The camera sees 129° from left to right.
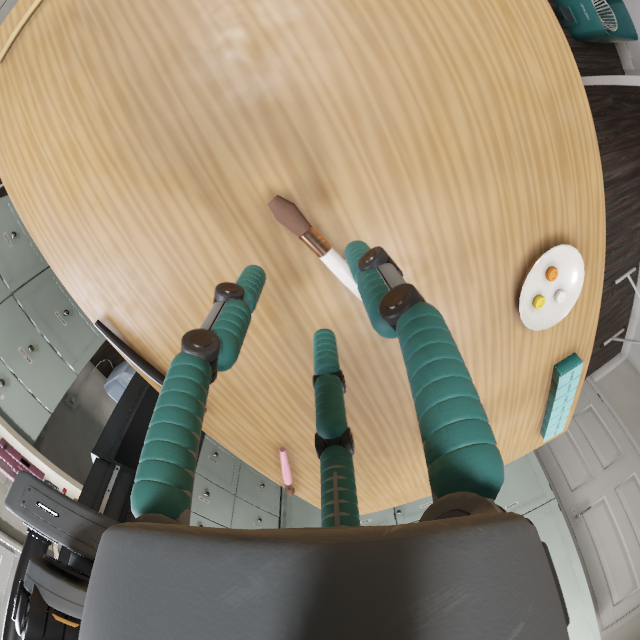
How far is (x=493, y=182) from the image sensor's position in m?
0.179

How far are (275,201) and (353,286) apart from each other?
8.5cm

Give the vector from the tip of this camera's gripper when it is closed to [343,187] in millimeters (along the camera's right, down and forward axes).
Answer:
(21, -82, 19)

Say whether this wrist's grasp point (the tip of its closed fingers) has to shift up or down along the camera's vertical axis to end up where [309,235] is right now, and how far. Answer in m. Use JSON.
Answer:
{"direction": "up", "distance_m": 0.047}

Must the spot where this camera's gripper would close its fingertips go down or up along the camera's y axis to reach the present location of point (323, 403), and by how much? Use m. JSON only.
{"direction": "down", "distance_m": 0.054}

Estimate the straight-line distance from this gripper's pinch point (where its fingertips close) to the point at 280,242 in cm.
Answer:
6.6

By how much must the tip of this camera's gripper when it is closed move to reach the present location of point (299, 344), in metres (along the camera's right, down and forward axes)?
(-0.014, 0.034, 0.093)

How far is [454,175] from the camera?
0.178 meters

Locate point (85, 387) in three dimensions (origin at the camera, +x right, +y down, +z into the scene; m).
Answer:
(-1.477, 0.425, 1.325)

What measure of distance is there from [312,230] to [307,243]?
0.010 m

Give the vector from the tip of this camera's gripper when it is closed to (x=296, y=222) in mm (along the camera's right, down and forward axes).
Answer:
(-11, -54, 18)

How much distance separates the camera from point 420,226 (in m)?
0.201

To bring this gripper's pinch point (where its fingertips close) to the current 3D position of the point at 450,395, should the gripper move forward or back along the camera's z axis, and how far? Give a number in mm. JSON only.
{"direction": "back", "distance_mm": 112}

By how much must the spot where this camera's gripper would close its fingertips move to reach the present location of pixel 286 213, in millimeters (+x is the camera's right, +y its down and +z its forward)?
(-18, -59, 13)

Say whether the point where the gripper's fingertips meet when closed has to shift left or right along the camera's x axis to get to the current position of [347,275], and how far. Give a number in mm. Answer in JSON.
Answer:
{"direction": "right", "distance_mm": 25}

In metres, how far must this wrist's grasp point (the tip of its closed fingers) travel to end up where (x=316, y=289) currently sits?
0.064

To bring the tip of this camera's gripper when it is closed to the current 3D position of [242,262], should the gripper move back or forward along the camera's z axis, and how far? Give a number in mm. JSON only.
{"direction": "forward", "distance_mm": 47}

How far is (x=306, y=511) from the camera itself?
1.783 metres

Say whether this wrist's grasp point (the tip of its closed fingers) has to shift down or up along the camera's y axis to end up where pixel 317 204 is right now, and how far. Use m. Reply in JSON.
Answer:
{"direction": "up", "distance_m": 0.071}
